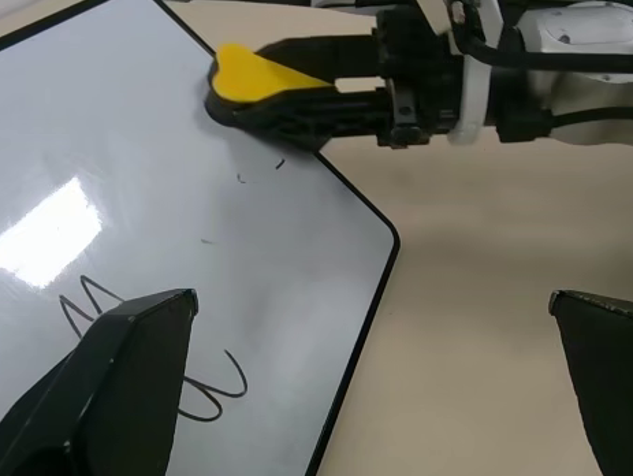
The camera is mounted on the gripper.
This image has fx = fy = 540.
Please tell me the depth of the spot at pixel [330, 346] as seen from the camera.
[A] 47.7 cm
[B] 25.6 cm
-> [B] 25.6 cm
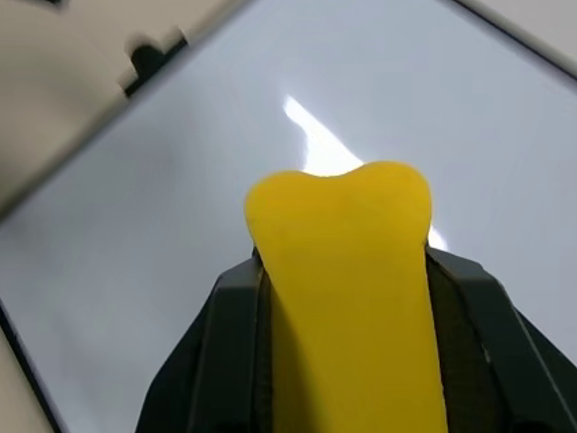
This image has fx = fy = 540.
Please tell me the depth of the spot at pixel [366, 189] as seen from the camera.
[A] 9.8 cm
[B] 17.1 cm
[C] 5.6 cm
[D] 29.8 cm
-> [A] 9.8 cm
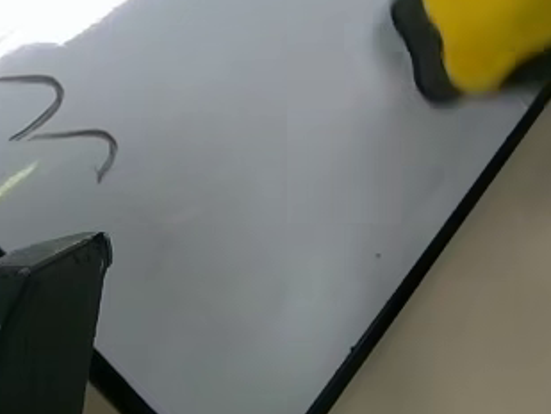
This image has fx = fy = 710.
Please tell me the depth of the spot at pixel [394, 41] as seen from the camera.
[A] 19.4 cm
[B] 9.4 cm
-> [A] 19.4 cm
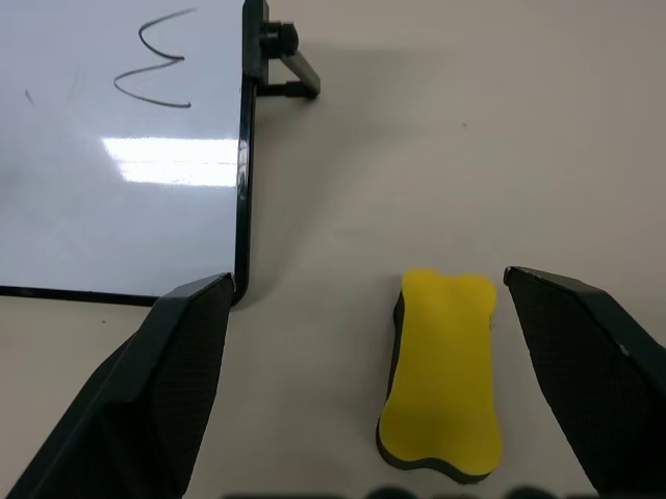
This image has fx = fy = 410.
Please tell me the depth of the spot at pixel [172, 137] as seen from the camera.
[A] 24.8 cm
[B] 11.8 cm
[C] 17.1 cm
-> [C] 17.1 cm
